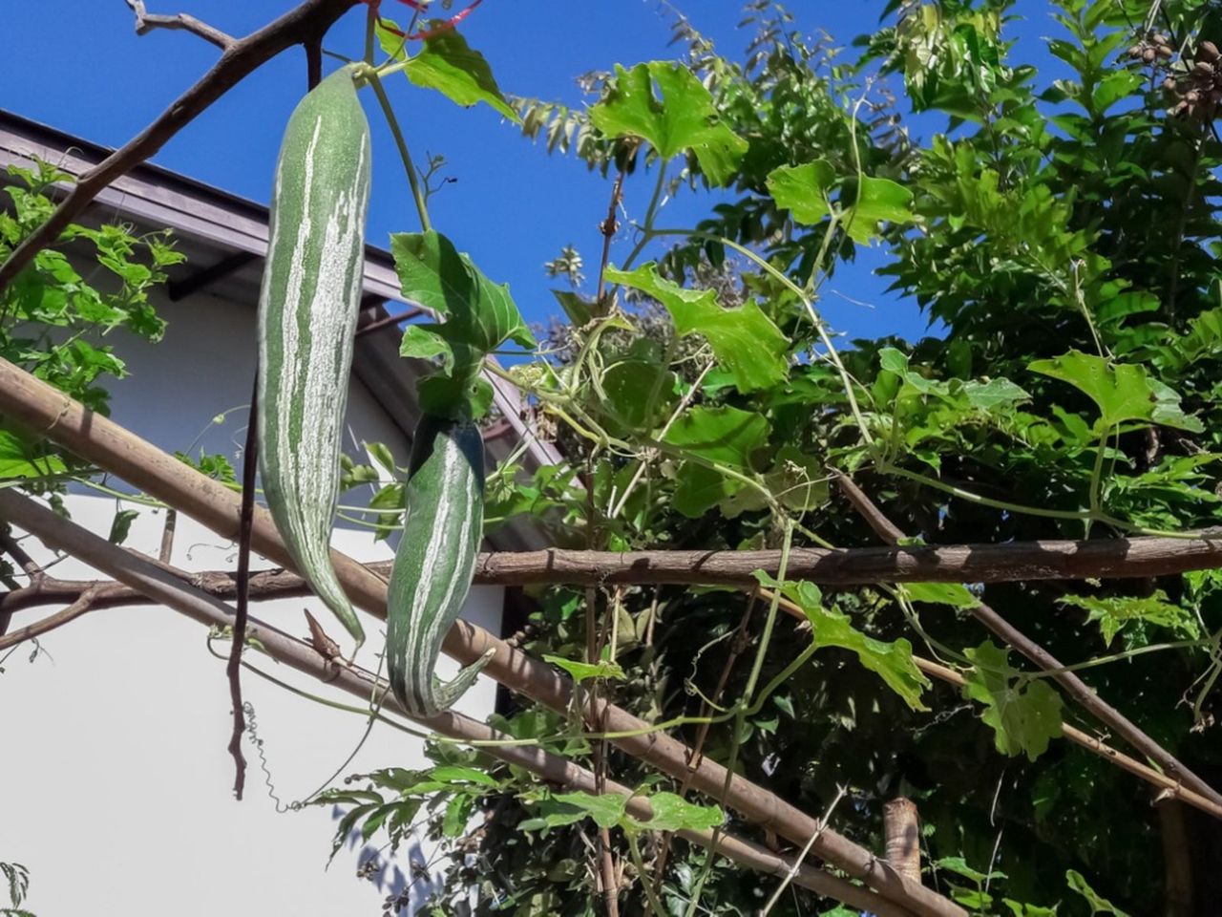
Query: What width must the gripper clear to close on the leaf stem near x=401, y=148?
Result: Roughly 0.2in.
Query: Let me know the length of the leaf stem near x=401, y=148.
Result: I'd guess 4.4in.
Query: What's the camera's distance to the leaf stem near x=401, y=148?
Result: Its depth is about 46.0in.
